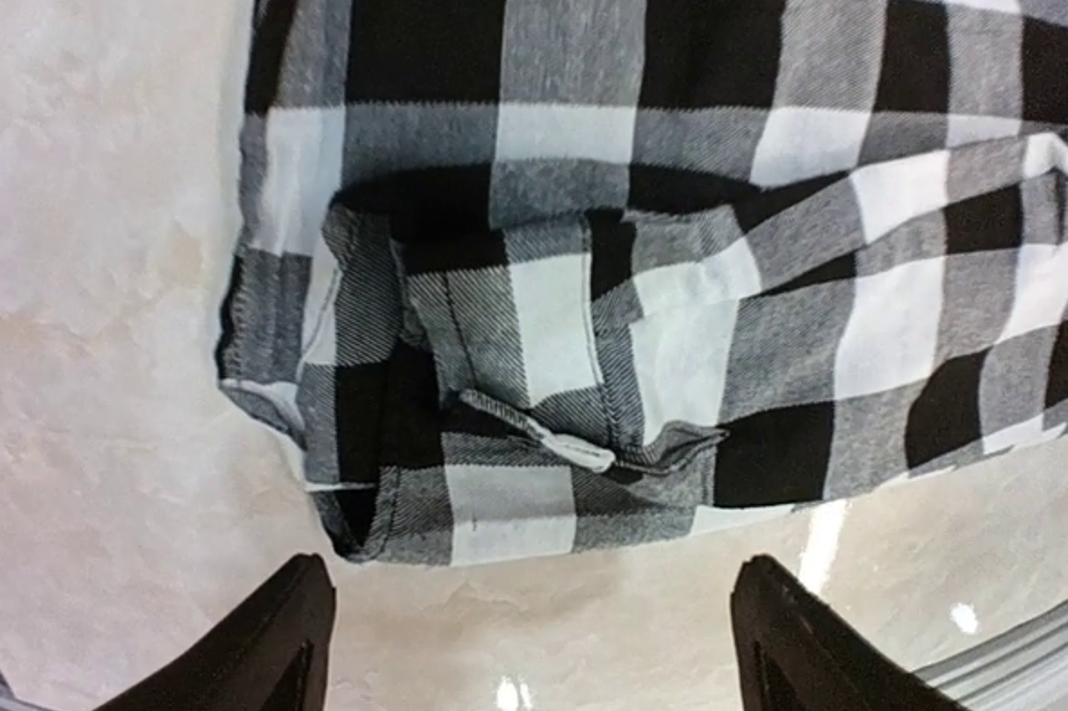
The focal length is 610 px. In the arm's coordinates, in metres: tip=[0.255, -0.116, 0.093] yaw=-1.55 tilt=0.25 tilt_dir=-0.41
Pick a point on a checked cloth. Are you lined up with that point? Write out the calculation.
Checked cloth: pixel (676, 179)
Spot straight below the gripper: (506, 428)
Gap right in the picture: about 0.046 m
Gap up in the picture: about 0.063 m
Picture right, in the arm's axes = (cos(yaw), sin(yaw)) = (cos(-1.55), sin(-1.55)) = (0.021, -1.000)
Picture up, in the arm's axes = (-sin(yaw), cos(yaw)) = (1.000, 0.021)
Move = gap right * picture right + gap up * picture up = 0.046 * (0.021, -1.000) + 0.063 * (1.000, 0.021) = (0.064, -0.045) m
Goal = tip + move = (0.255, -0.116) + (0.064, -0.045) = (0.319, -0.161) m
Length of the move = sqrt(0.064^2 + (-0.045)^2) = 0.078 m
Lined up (within 0.02 m)? 0.078 >= 0.02, so no
